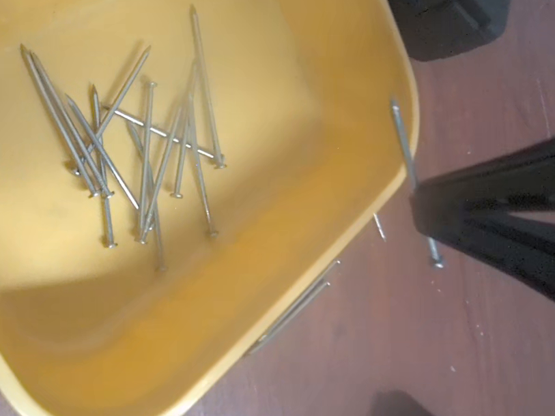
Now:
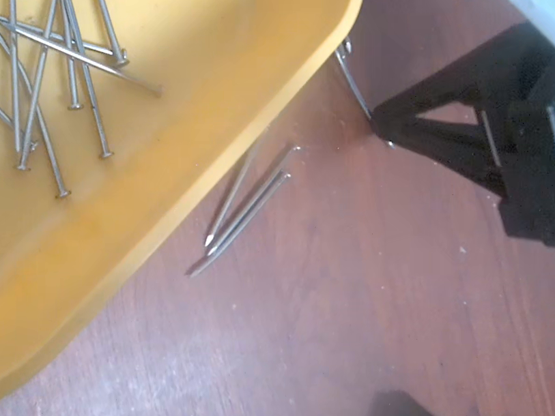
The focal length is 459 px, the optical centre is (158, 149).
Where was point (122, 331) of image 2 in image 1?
hidden
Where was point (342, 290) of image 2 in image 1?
[355, 388]
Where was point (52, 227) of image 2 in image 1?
[151, 299]
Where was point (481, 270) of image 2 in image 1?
[466, 388]
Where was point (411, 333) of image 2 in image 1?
out of view
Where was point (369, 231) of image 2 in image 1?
[382, 340]
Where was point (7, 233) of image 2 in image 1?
[117, 298]
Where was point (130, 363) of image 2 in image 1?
out of view
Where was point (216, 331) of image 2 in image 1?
[255, 407]
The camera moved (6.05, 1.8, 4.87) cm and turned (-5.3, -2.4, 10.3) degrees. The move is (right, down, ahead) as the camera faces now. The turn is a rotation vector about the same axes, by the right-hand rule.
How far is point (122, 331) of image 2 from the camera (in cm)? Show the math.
Match in image 1: hidden, so can't triangulate
Depth ~ 20.2 cm
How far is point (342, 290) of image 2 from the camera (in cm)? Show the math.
Match in image 1: (355, 388)
Lens distortion: small, but non-square pixels can throw off triangulation
Depth ~ 25.5 cm
